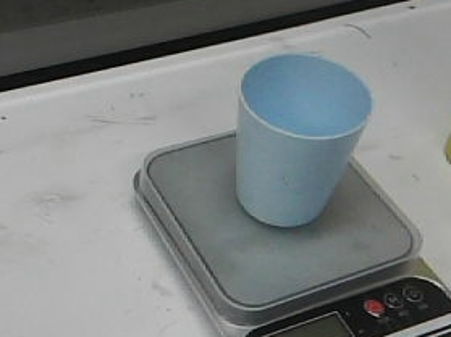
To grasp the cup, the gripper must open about 7 centimetres.
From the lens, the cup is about 48 centimetres away.
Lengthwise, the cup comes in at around 10 centimetres.
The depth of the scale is 47 centimetres.
